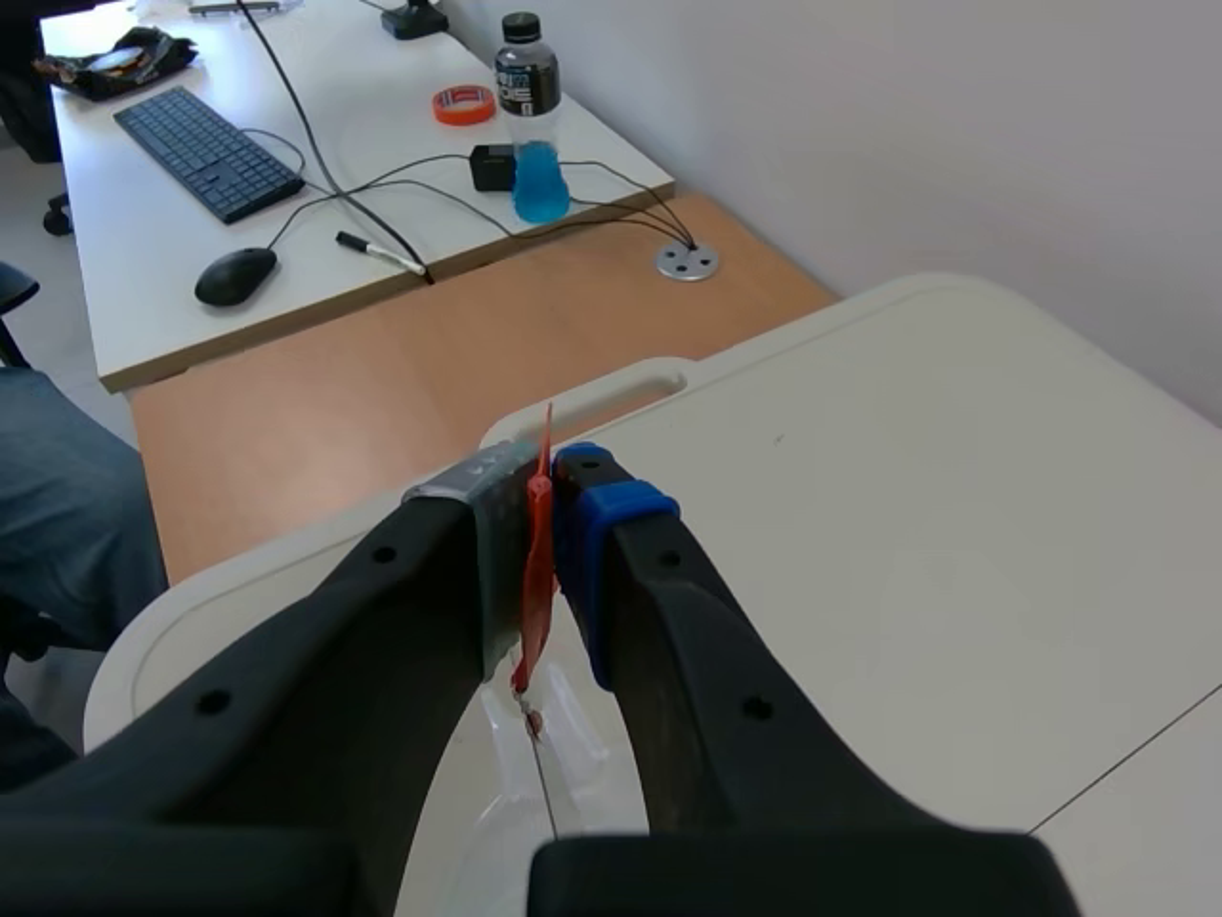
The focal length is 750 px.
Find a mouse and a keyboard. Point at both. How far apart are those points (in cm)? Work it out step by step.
Mouse: pixel (235, 277), depth ≈ 83.3 cm
Keyboard: pixel (207, 151), depth ≈ 104.2 cm
Offset across the image ≈ 27.5 cm
Depth offset = 104.2 - 83.3 = 20.9 cm
Distance = √(offset across the image² + depth offset²) = √(27.5² + 20.9²) = 34.5 cm
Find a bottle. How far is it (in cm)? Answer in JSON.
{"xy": [529, 115], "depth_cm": 83.2}
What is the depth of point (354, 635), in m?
0.076
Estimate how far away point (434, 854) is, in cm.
27.4
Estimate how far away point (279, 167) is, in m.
1.003
